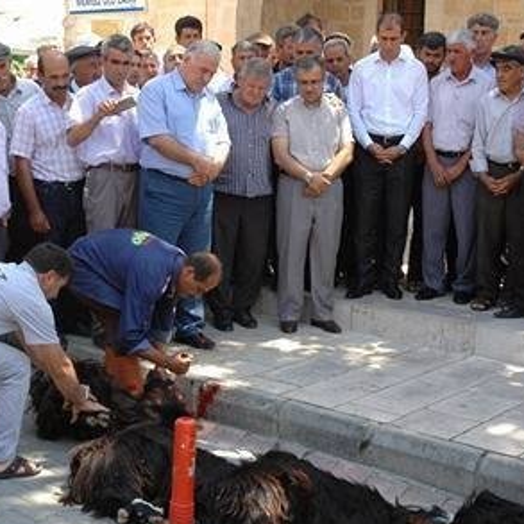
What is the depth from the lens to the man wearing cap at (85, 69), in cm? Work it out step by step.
Opposite edges: (76, 46), (76, 92)
Real size across the line of sight ≈ 37.8 cm
Size in pixels = 92 - 46 = 46 px
Focal length ≈ 1030 px
Distance = focal length × real size / size in pixels = 1030 × 37.8 / 46 = 846.4 cm
